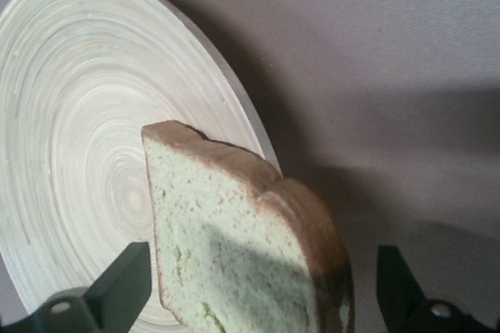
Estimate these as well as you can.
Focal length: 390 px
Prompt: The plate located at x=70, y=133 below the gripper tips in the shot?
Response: No

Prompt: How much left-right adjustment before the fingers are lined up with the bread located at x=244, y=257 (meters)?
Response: Left 0.009 m

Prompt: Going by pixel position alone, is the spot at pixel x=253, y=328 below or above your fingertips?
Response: Below

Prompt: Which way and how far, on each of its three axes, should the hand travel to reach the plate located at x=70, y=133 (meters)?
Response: Left 0.160 m, then up 0.029 m, then forward 0.140 m

